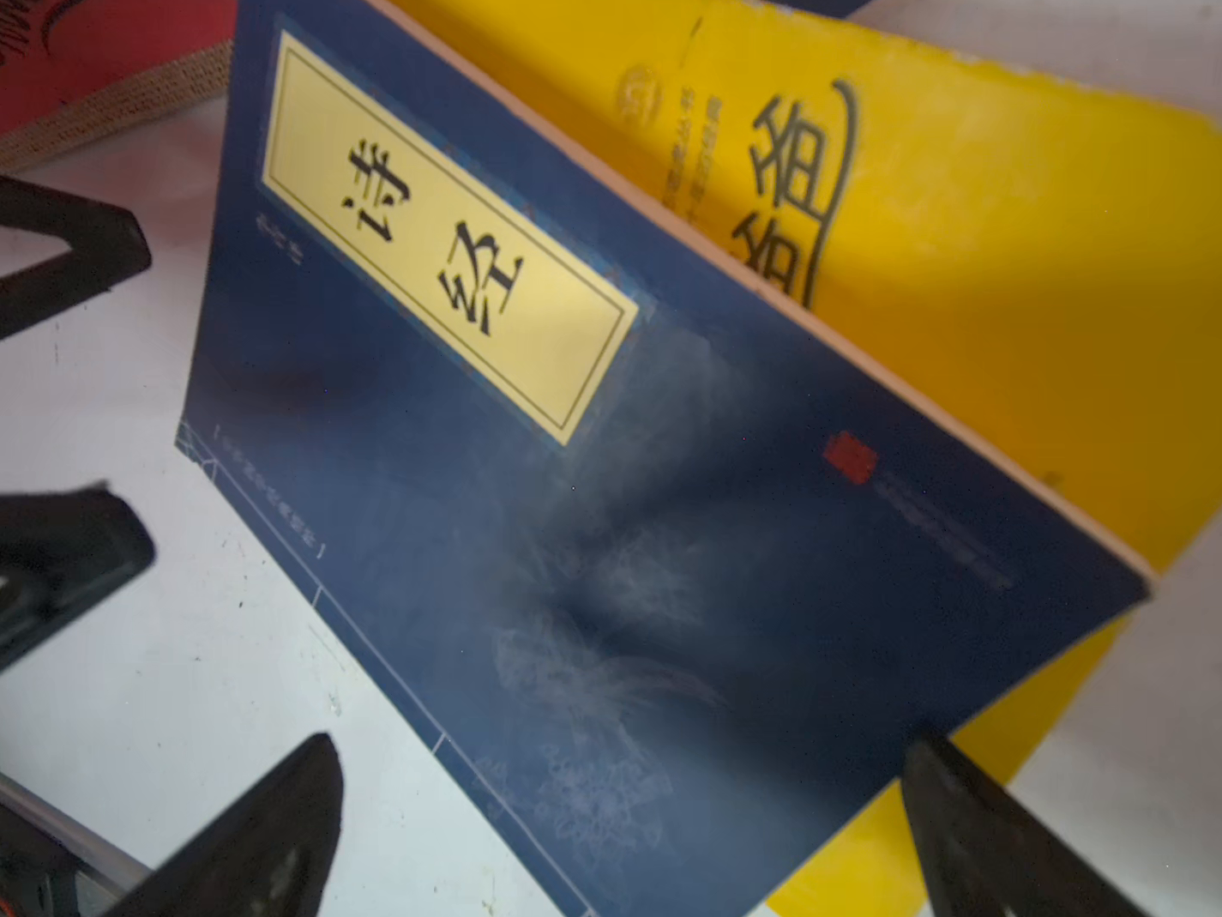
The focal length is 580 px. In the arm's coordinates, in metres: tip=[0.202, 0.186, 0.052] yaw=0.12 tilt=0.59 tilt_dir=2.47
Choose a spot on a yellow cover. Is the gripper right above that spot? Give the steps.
Yellow cover: at (1119, 274)
Where the gripper would land: (671, 707)
Gap right in the picture ≈ 0.065 m
Gap up in the picture ≈ 0.073 m
Picture right, in the arm's axes = (cos(yaw), sin(yaw)) = (cos(0.12), sin(0.12)) = (0.993, 0.120)
Picture up, in the arm's axes = (-sin(yaw), cos(yaw)) = (-0.120, 0.993)
Move = gap right * picture right + gap up * picture up = 0.065 * (0.993, 0.120) + 0.073 * (-0.120, 0.993) = (0.056, 0.080) m
New position = tip + move = (0.202, 0.186) + (0.056, 0.080) = (0.258, 0.266) m
Length of the move = sqrt(0.056^2 + 0.080^2) = 0.098 m
Lined up (within 0.02 m)? 0.098 >= 0.02, so no
